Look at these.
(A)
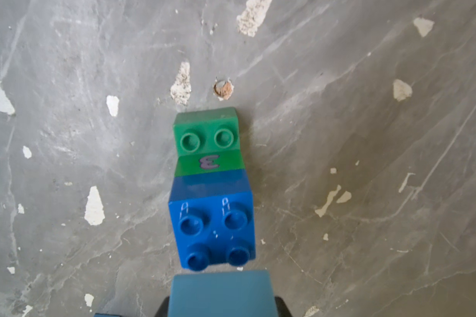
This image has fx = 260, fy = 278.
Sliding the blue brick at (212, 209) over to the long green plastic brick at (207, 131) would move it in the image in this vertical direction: up.
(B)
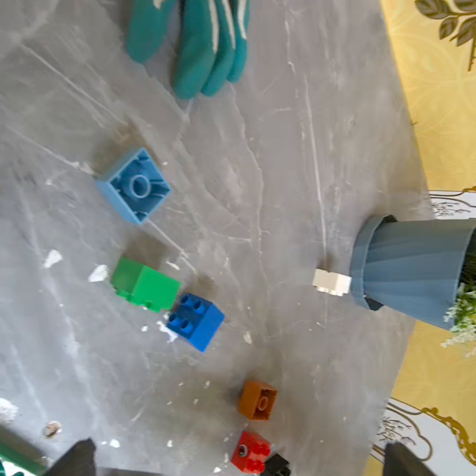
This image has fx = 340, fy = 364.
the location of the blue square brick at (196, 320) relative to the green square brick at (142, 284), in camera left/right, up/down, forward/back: 2.9 centimetres right, 2.6 centimetres down and 4.1 centimetres forward
